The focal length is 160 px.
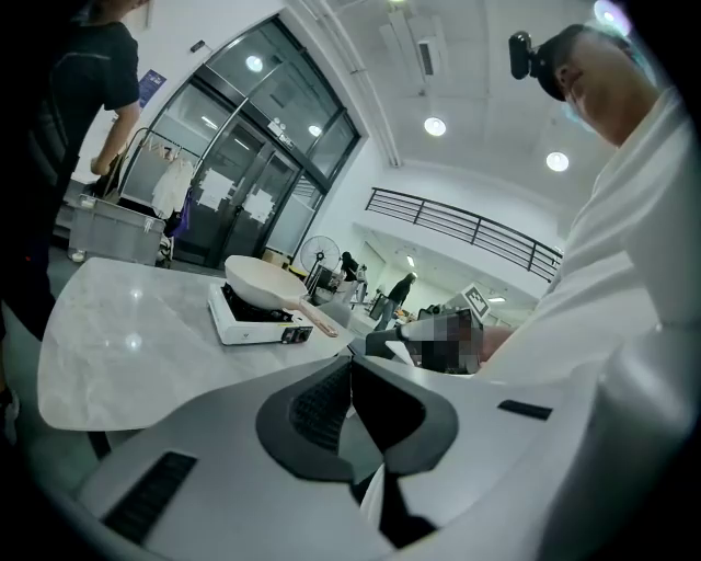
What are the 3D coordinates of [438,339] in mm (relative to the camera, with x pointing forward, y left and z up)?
(238, -144, -96)

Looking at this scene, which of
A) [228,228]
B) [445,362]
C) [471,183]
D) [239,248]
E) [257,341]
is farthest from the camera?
[471,183]

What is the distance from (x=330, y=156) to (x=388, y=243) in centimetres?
302.6

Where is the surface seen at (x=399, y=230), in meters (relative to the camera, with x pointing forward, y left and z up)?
(4.146, -1.319, 1.276)

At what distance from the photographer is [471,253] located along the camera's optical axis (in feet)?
10.921

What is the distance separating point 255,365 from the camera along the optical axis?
375mm

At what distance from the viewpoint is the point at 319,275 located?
12.277 ft

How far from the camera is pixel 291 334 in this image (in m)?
0.540

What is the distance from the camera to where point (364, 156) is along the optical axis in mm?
3741

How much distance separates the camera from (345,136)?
343.4 centimetres

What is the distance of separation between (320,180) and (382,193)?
1992mm

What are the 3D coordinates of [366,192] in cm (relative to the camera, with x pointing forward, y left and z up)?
(449.2, -51.1, 253.9)

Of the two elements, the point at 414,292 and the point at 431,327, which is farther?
the point at 414,292

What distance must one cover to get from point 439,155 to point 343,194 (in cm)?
279.8

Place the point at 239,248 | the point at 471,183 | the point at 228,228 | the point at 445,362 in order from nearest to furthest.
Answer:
the point at 445,362
the point at 228,228
the point at 239,248
the point at 471,183

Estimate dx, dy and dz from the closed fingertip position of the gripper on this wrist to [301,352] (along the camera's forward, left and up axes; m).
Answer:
(0.433, 0.173, -0.203)

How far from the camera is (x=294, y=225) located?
355.8 cm

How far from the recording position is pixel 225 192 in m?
2.075

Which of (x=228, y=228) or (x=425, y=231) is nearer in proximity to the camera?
(x=228, y=228)

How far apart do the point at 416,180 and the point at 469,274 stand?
2.994 metres

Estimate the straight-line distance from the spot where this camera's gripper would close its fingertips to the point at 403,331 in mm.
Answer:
162

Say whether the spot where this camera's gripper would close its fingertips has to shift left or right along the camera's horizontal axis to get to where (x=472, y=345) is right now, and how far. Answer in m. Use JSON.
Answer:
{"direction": "right", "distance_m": 0.206}

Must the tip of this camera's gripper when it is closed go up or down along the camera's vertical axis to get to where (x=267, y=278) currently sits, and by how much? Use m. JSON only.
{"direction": "up", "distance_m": 0.055}

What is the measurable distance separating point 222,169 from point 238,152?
14.16 inches

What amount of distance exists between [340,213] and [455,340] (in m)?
4.245

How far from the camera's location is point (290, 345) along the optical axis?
546 mm

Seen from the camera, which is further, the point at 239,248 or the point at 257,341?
the point at 239,248
